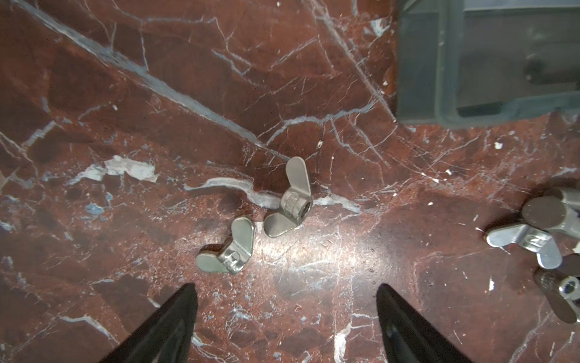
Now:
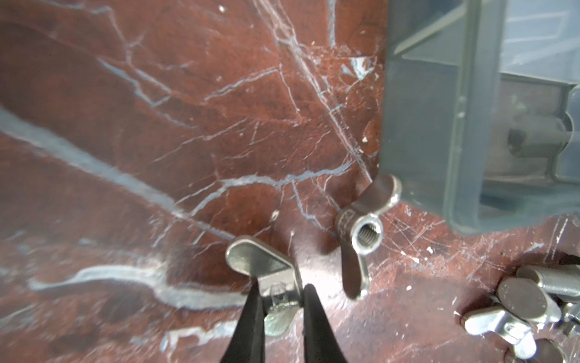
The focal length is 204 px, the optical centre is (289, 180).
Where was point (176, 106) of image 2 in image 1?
[254, 73]
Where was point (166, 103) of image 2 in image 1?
[248, 72]
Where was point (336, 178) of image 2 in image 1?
[364, 115]
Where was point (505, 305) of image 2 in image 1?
[528, 222]
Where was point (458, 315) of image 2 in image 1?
[480, 231]
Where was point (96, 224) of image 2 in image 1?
[214, 151]
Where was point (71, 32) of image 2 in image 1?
[197, 36]
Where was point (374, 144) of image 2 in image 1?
[393, 86]
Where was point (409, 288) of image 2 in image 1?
[430, 203]
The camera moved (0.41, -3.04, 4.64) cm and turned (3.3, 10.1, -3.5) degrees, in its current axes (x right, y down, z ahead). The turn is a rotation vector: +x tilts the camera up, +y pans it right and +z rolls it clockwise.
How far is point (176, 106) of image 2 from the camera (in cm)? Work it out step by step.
Match in image 1: (254, 73)
Lens distortion: small, but non-square pixels can throw off triangulation
Estimated depth: about 8.2 cm
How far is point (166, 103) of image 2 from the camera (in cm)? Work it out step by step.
Match in image 1: (248, 72)
Lens distortion: small, but non-square pixels can throw off triangulation
Estimated depth: about 8.1 cm
